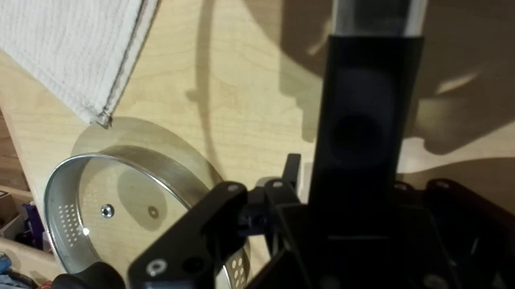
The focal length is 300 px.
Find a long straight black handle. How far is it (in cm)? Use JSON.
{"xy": [372, 62], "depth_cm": 9.4}
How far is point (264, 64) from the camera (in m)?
0.181
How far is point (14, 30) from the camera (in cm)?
25.0
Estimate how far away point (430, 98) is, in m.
0.153
